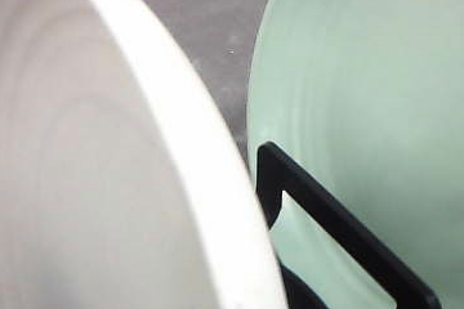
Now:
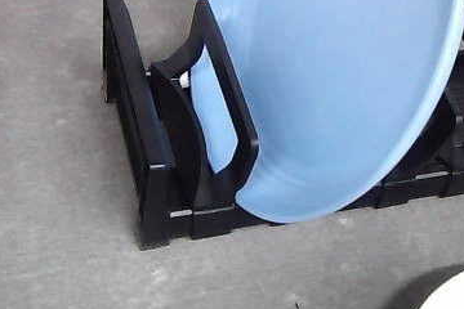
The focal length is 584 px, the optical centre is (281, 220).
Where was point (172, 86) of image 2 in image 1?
out of view
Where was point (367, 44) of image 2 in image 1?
out of view
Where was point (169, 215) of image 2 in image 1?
out of view
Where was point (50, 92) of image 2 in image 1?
out of view
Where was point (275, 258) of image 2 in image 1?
out of view
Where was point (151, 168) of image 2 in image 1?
out of view
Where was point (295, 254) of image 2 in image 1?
out of view
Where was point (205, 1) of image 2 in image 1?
out of view
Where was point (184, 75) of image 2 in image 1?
out of view
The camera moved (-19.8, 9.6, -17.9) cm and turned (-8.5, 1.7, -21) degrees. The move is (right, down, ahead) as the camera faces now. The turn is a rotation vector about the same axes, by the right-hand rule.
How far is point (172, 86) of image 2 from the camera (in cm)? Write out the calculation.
In image 1: out of view, so can't triangulate
Estimated depth ≈ 35.6 cm
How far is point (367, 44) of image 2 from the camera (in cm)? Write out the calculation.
In image 1: out of view, so can't triangulate
Estimated depth ≈ 29.5 cm
